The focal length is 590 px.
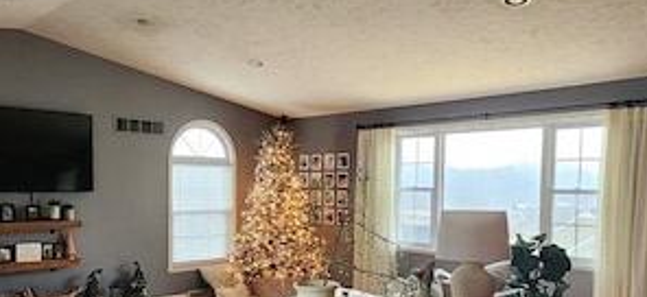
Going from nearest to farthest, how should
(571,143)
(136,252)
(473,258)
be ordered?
(473,258)
(571,143)
(136,252)

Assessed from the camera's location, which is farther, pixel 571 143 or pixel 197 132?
pixel 197 132

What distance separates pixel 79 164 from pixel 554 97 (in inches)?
177

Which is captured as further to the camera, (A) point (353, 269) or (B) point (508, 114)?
(A) point (353, 269)

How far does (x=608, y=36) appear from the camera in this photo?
13.4ft

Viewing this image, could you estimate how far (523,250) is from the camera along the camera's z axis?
322cm

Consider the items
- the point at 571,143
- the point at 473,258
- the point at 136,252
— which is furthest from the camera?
the point at 136,252

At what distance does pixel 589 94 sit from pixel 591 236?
120 centimetres

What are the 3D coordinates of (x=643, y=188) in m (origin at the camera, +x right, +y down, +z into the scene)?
(2.47, 0.33, 4.61)

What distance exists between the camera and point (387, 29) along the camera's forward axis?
14.5 feet

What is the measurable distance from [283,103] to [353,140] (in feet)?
3.05

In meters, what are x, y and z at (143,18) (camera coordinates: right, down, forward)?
(-1.42, -1.00, 4.74)

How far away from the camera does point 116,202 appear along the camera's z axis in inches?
243

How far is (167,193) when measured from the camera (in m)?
6.57

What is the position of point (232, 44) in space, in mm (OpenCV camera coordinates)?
(-777, -864, 5119)

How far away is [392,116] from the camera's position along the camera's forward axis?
6.59m

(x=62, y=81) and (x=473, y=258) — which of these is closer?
(x=473, y=258)

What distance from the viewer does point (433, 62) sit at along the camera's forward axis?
4.95 m

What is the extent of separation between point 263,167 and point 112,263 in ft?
6.63

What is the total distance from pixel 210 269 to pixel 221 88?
2.09 meters

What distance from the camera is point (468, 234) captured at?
105 inches

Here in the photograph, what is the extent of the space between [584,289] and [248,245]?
3543mm

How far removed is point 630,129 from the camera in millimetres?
4733
